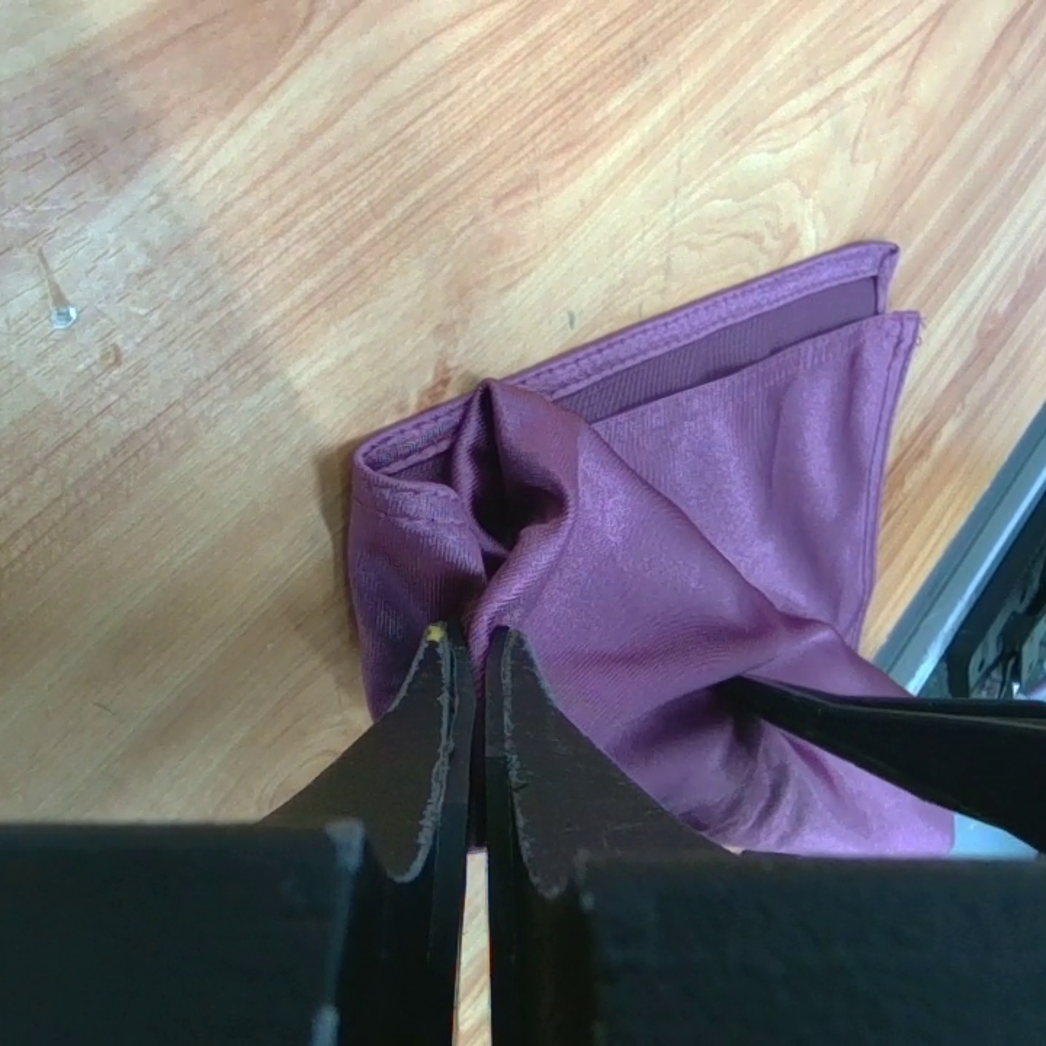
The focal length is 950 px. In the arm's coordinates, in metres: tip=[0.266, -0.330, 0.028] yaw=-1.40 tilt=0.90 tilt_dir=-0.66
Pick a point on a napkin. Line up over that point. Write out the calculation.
Napkin: at (677, 523)
Spot straight below the gripper: (404, 614)
Offset right in the picture ~ 0.064 m
Offset up in the picture ~ 0.005 m
Picture right, in the arm's axes = (cos(yaw), sin(yaw)) = (cos(-1.40), sin(-1.40)) = (0.170, -0.985)
Picture up, in the arm's axes = (-sin(yaw), cos(yaw)) = (0.985, 0.170)
Move = offset right * picture right + offset up * picture up = 0.064 * (0.170, -0.985) + 0.005 * (0.985, 0.170) = (0.016, -0.062) m
New position = tip + move = (0.266, -0.330) + (0.016, -0.062) = (0.282, -0.392) m
Distance to move = sqrt(0.016**2 + (-0.062)**2) = 0.064 m
Lined up already (within 0.02 m)? 0.064 >= 0.02, so no
